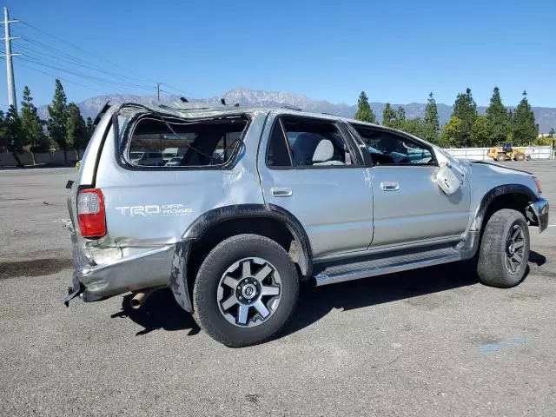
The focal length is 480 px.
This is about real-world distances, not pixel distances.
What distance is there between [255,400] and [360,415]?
0.65 meters

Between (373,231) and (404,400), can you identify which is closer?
(404,400)

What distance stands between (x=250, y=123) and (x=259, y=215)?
0.79 metres

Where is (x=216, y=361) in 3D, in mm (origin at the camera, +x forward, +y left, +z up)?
(3492, 445, -1114)

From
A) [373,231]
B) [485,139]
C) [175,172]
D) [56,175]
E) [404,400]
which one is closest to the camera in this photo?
[404,400]

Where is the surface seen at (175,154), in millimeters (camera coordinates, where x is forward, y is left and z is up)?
(4355, 933, 492)

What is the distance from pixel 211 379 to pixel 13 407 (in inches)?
47.0

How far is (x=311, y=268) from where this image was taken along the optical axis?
4004mm

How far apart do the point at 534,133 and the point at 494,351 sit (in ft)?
285

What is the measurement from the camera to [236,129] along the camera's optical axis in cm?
429

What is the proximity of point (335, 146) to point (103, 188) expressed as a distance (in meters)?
2.14

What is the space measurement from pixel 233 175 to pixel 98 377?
172cm

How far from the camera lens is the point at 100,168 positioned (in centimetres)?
343

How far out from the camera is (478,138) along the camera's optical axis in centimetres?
7012

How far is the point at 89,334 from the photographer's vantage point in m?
4.01

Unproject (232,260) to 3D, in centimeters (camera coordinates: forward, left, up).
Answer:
(361, 34, -39)

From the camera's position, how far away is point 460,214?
191 inches

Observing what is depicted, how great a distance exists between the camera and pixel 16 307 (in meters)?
4.75

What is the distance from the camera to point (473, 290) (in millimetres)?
5117

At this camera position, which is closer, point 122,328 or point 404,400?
point 404,400

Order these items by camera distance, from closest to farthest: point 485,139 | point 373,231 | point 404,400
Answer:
1. point 404,400
2. point 373,231
3. point 485,139

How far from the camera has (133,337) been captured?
3.95 metres

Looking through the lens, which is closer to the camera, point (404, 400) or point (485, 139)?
point (404, 400)
